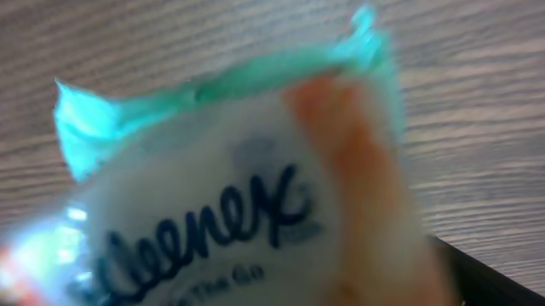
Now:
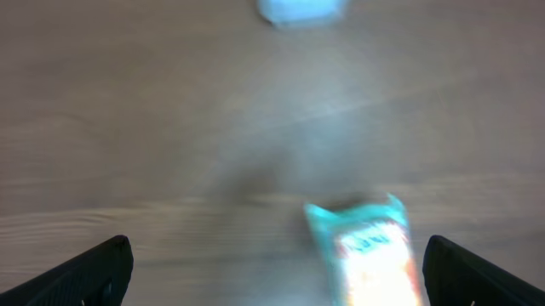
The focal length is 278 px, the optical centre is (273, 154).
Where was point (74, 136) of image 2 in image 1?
out of view
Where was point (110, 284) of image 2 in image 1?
on the gripper
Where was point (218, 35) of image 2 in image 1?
out of view
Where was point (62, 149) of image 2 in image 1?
out of view
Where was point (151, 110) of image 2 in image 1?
out of view
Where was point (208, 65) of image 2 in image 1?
out of view
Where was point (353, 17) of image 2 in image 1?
out of view
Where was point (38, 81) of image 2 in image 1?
out of view
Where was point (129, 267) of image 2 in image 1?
on the gripper
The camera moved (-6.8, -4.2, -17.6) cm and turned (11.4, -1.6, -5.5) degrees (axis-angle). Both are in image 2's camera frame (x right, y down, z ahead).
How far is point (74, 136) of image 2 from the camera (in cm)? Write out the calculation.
Match in image 1: out of view, so can't triangulate
Depth ≈ 35.3 cm
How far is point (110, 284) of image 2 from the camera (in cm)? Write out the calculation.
Match in image 1: it moves with the camera, so can't triangulate
Depth ≈ 8.4 cm
